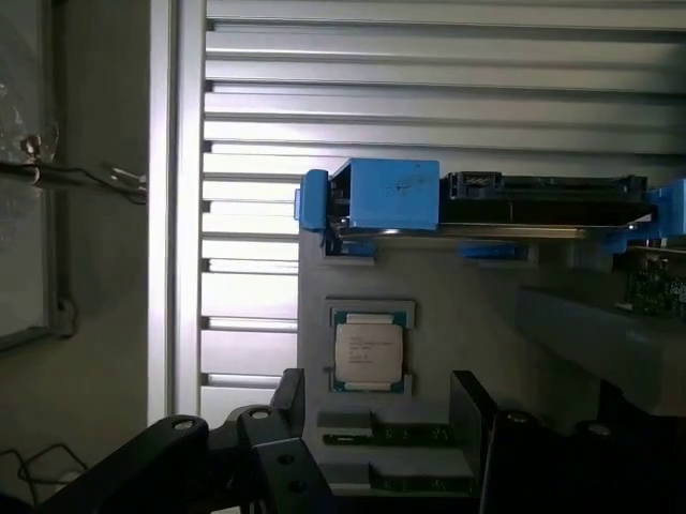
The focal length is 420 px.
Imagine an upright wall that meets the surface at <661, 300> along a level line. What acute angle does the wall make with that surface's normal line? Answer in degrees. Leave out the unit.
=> 84
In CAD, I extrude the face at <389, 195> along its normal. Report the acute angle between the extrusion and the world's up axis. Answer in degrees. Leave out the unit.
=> 7
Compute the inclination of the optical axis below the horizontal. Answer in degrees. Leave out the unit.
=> 88
